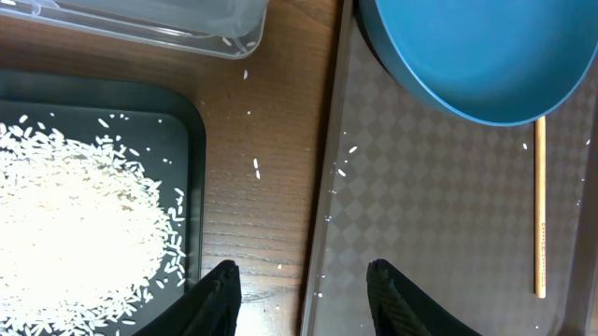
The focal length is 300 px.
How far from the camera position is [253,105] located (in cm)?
20.3

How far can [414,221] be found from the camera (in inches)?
9.59

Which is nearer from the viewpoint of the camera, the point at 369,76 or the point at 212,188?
the point at 212,188

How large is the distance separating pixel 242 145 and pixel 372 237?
0.394 ft

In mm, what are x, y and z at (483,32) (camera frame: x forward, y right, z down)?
(251, 152, -114)

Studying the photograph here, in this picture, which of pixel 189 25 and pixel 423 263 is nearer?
pixel 189 25

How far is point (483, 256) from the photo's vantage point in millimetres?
268

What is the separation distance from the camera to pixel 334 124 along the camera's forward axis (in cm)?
21.7

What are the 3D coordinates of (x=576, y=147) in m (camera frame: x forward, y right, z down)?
(0.294, 0.270, -0.020)

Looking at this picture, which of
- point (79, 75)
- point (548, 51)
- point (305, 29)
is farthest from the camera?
point (548, 51)

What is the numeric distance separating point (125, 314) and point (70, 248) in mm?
51

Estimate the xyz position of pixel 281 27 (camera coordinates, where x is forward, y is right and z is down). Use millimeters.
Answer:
(206, -13, -96)

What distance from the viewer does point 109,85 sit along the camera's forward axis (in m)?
0.172

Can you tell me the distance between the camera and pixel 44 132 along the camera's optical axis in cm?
16.6

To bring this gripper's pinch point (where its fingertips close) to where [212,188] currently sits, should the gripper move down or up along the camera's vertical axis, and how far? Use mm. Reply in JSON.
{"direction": "up", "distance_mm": 21}

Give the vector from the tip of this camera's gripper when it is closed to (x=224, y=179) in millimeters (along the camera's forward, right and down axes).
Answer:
(105, -49, -26)

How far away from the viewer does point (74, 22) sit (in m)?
0.168

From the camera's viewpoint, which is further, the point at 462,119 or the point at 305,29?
the point at 462,119

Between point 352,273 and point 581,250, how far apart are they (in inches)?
10.02

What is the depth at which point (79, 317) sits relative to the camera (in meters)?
0.176

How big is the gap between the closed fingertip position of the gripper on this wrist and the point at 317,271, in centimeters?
13.3

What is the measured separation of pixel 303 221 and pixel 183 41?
0.142 metres

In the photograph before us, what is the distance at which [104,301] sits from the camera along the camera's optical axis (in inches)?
7.07

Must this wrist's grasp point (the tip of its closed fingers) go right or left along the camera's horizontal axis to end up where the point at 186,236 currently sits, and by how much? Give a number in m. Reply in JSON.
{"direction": "left", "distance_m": 0.072}

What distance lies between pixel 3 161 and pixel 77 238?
0.181 feet

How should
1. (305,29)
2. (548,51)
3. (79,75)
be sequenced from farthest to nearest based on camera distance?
(548,51)
(305,29)
(79,75)

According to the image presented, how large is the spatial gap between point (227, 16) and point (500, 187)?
0.861ft
